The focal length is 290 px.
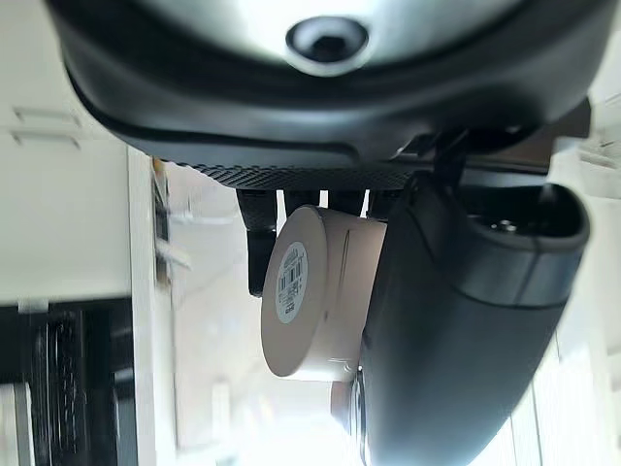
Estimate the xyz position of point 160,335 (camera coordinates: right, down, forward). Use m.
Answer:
(-0.457, 0.252, 0.822)

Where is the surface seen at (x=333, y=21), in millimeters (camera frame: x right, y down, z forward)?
(1, -35, 46)

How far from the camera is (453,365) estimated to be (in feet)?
0.23

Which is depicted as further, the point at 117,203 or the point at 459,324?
the point at 117,203

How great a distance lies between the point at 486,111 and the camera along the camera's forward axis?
57 millimetres

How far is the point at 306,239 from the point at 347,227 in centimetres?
1.9

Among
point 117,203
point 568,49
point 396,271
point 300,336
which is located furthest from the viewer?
point 117,203

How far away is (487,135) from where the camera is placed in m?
0.06

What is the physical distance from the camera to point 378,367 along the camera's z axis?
8.4cm

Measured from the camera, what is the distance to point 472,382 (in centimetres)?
7.5

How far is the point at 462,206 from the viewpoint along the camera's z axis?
0.204ft

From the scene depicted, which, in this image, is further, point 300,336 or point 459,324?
point 300,336

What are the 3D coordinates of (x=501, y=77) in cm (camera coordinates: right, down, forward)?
(3.1, -2.9, 5.2)

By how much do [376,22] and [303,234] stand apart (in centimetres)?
8.7

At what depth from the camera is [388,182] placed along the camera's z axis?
109 mm

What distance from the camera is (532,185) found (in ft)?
0.21

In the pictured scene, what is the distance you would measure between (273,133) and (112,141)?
3.314 feet

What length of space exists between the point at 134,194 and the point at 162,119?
923 mm

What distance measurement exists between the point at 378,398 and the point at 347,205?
90mm

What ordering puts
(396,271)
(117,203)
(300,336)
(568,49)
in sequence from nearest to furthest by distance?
1. (568,49)
2. (396,271)
3. (300,336)
4. (117,203)

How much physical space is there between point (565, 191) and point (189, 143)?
8.3cm

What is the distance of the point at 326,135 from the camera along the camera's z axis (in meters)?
0.06
